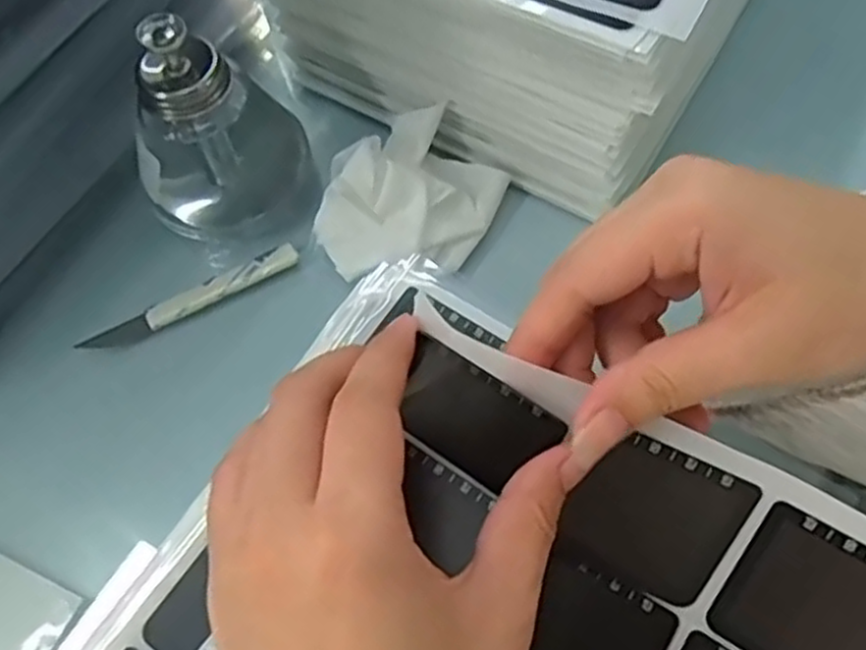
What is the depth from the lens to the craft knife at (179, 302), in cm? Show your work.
Edge pixels: (90, 349), (295, 249)
Actual span across the line of sight ≈ 10.8 cm
Span in pixels = √((295 - 90)² + (349 - 249)²) = 228 px
Focal length ≈ 760 px
Distance = focal length · actual span / span in pixels = 760 · 10.8 / 228 = 36.0 cm
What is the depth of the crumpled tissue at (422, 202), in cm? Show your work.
Edge pixels: (324, 191), (505, 191)
Actual span across the line of sight ≈ 8.5 cm
Span in pixels = 505 - 324 = 181 px
Distance = focal length · actual span / span in pixels = 760 · 8.5 / 181 = 35.7 cm
